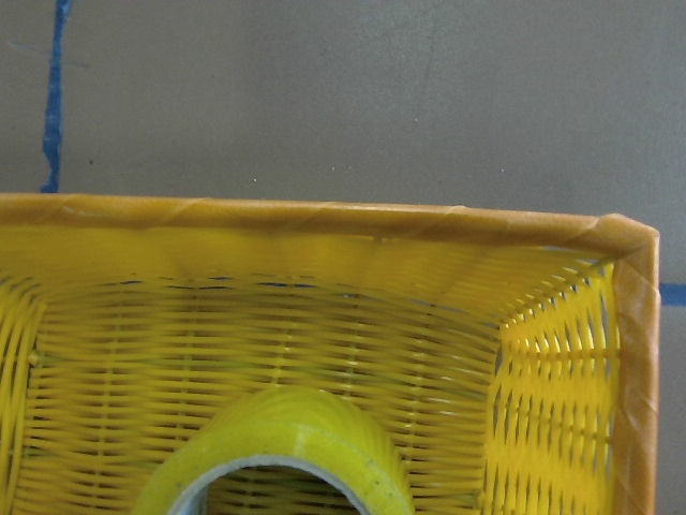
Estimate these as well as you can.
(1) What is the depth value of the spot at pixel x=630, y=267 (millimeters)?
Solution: 169 mm
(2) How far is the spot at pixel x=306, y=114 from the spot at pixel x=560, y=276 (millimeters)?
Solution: 139 mm
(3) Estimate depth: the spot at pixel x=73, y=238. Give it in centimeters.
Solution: 18.7 cm
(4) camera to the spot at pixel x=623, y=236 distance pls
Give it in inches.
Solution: 6.6 in
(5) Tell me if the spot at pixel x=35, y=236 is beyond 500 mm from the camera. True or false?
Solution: false
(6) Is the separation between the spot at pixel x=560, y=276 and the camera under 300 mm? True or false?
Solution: true
